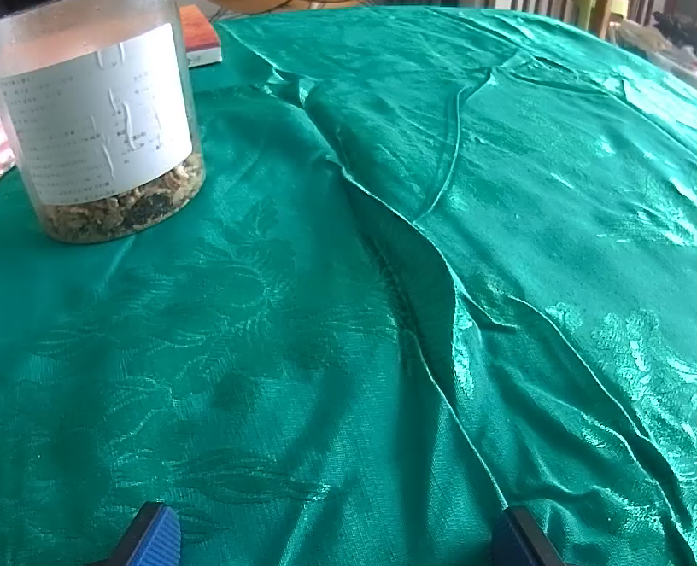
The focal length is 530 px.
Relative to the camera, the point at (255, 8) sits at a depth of 168 cm.
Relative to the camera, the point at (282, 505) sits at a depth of 12 cm.
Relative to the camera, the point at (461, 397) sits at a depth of 14 cm.
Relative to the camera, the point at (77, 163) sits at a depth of 18 cm.
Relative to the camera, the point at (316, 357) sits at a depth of 15 cm.
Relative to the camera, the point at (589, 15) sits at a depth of 171 cm.
